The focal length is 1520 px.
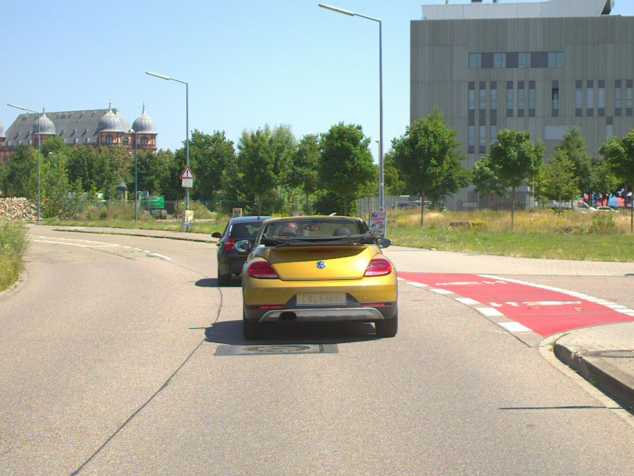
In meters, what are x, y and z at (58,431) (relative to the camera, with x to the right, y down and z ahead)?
(-1.74, 1.30, 10.29)

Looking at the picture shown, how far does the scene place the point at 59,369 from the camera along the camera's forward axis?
14474 millimetres

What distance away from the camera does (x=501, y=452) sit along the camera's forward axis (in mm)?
9335

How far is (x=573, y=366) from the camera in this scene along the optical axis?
14.0 metres

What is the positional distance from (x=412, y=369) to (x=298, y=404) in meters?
2.68

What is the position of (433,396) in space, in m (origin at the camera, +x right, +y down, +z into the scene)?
(0.92, 1.24, 11.99)

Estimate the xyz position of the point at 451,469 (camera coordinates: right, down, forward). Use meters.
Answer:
(0.77, 1.31, 8.65)

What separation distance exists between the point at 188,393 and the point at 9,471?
147 inches

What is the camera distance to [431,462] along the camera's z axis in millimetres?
9008

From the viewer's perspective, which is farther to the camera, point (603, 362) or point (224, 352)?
point (224, 352)

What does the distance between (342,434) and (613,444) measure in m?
1.76

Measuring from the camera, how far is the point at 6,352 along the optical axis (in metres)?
16.4

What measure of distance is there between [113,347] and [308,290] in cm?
224

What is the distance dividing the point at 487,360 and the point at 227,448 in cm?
563

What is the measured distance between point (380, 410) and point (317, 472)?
2694 mm

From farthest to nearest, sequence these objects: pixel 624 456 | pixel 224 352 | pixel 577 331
pixel 577 331 → pixel 224 352 → pixel 624 456

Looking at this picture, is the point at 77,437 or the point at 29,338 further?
the point at 29,338

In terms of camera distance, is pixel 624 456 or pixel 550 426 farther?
pixel 550 426

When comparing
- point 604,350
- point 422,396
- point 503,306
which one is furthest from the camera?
point 503,306

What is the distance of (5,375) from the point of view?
1395 cm

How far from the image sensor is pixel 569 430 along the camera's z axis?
1020cm

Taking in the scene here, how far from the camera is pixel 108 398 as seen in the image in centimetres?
1209

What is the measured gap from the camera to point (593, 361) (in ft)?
44.8
